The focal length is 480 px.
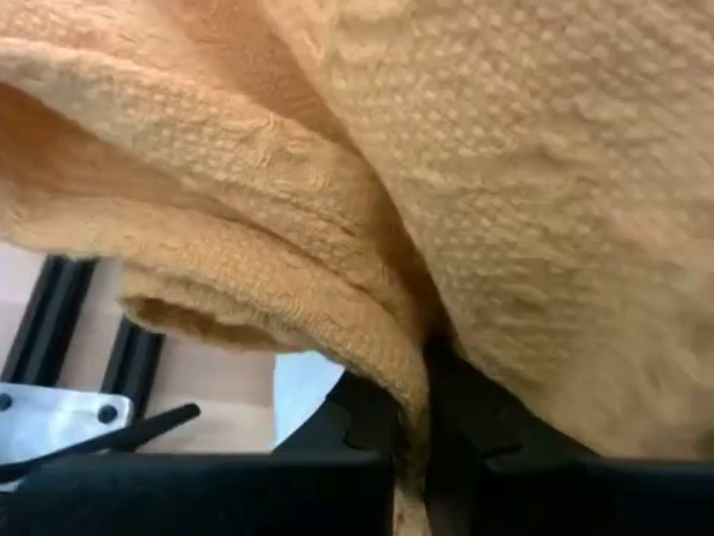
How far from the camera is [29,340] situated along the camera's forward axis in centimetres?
27.1

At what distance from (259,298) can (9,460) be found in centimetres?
24.0

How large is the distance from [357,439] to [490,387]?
2.7 centimetres

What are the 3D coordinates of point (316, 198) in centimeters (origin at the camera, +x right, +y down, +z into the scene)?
(-0.8, -1.3, 8.7)

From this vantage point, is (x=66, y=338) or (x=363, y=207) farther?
(x=66, y=338)

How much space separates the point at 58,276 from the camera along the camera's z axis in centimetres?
29.0

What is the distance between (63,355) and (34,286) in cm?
4.7

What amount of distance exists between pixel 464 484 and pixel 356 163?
5.8 cm

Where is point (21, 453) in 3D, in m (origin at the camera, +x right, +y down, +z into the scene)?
(-0.171, 0.094, 0.236)

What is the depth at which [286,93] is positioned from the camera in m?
0.094

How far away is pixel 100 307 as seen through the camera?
28.9cm

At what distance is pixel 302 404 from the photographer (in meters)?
0.267

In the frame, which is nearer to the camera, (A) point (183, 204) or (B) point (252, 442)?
(A) point (183, 204)

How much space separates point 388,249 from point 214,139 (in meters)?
0.038

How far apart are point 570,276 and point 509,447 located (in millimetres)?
38

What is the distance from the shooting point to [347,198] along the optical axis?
0.294 ft

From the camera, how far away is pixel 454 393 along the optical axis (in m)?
0.075

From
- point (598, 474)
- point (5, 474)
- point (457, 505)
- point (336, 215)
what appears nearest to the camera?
point (598, 474)

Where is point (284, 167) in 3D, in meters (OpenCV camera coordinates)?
(-0.013, -0.018, 0.087)

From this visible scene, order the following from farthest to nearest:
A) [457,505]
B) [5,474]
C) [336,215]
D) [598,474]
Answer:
[5,474] → [336,215] → [457,505] → [598,474]

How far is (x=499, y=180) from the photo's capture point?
8.1 centimetres

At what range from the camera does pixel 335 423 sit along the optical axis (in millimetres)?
64

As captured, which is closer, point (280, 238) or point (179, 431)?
point (280, 238)
